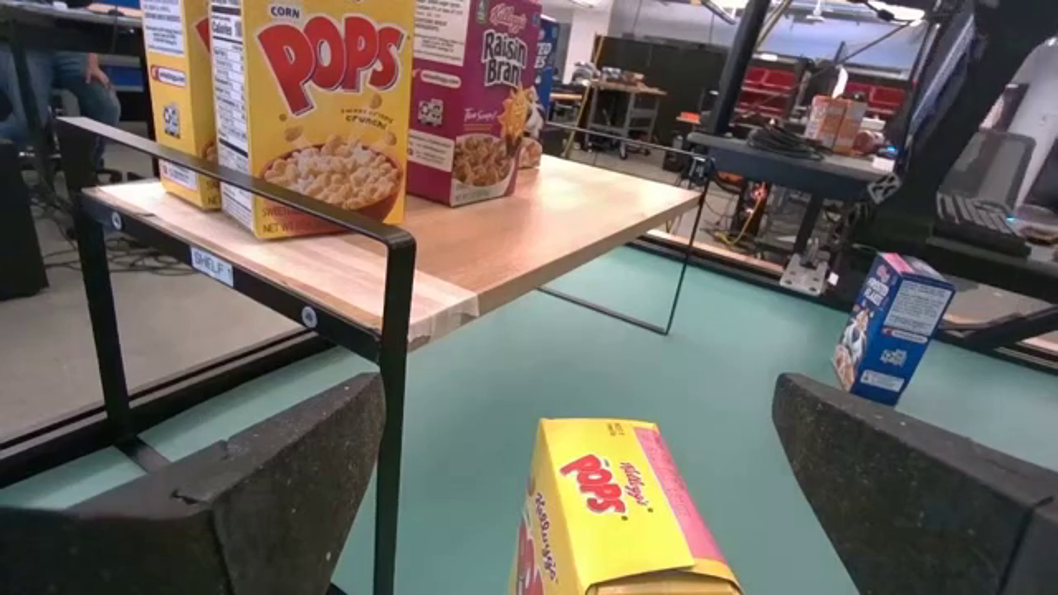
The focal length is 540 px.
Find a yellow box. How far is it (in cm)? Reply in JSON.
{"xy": [309, 55], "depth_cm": 20.7}
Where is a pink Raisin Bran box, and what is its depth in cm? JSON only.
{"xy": [475, 33], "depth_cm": 28.5}
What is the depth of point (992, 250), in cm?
82.9
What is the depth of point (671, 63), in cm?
445.3
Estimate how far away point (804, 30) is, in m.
4.717
